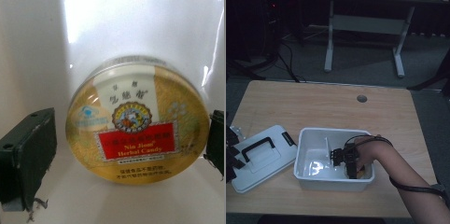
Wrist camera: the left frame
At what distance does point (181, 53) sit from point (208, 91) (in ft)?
0.093

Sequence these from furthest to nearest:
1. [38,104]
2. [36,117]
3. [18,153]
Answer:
[38,104] > [36,117] > [18,153]

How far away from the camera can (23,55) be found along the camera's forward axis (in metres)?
0.112

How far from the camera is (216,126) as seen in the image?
87 mm

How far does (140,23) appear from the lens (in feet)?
0.329

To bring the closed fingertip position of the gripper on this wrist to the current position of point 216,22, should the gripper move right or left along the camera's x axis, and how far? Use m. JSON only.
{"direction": "right", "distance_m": 0.042}

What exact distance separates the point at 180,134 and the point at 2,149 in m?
0.067

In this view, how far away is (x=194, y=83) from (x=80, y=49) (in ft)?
0.218

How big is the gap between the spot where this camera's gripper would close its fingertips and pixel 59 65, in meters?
0.050

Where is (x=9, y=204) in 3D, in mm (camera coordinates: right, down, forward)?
(-35, 32, 68)

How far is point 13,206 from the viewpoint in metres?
0.069

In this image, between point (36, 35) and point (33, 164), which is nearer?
point (33, 164)

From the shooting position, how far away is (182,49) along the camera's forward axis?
0.106 meters

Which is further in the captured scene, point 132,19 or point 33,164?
point 132,19

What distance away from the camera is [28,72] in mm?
116

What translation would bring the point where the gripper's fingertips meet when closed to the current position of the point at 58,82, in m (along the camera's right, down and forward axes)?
(-0.040, -0.024, 0.007)

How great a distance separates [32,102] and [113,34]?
65 mm

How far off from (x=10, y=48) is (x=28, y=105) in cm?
3.5

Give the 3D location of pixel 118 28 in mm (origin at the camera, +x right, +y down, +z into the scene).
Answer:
(4, -42, 102)

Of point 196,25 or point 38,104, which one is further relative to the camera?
point 38,104

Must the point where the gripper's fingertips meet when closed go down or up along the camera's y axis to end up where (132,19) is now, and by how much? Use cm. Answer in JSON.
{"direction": "up", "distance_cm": 5.2}

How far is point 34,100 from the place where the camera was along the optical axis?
12.5 cm

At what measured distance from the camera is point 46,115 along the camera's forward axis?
0.090 metres

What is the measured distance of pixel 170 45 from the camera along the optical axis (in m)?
0.105

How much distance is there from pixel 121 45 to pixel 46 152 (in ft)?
0.214

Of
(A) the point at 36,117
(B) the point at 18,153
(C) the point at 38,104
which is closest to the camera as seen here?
(B) the point at 18,153

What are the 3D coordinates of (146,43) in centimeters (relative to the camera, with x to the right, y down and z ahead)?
(1.8, -3.6, 10.5)
